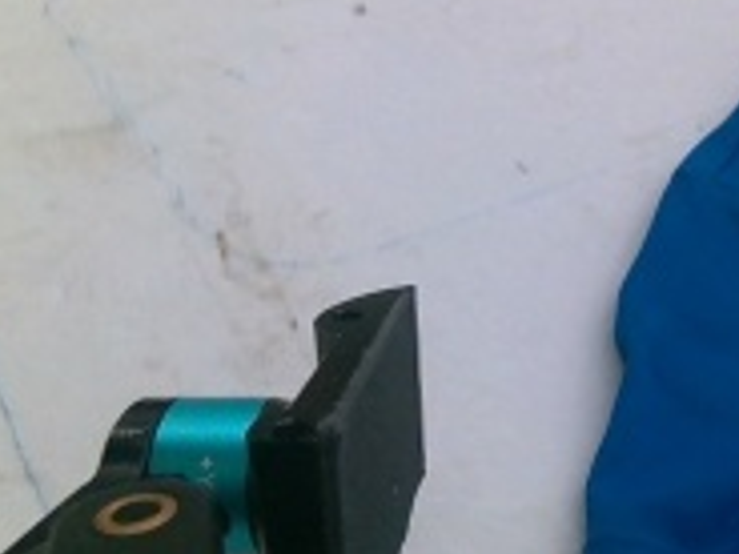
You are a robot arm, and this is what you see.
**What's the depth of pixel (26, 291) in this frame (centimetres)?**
About 22.4cm.

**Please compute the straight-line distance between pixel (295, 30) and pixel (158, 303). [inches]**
About 5.2in.

